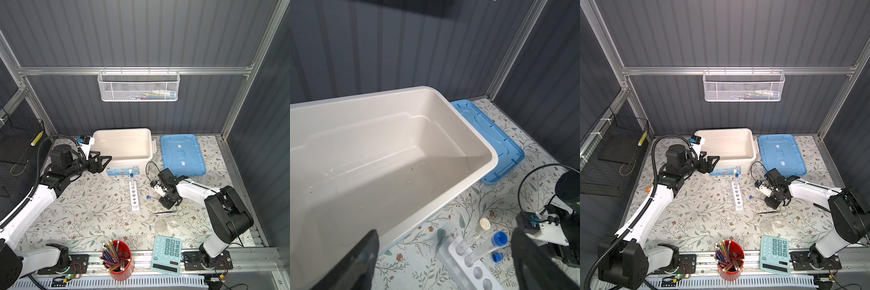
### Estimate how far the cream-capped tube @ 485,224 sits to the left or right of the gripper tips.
57 mm to the right

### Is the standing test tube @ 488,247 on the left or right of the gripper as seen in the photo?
right

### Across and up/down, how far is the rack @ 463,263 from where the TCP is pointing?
35 mm to the right, then 215 mm down

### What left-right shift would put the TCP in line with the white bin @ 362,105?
147 mm to the left

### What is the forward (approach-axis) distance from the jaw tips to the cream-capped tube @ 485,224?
89 mm

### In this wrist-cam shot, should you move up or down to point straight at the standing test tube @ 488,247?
down

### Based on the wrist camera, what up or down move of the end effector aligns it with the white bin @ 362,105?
14 mm up

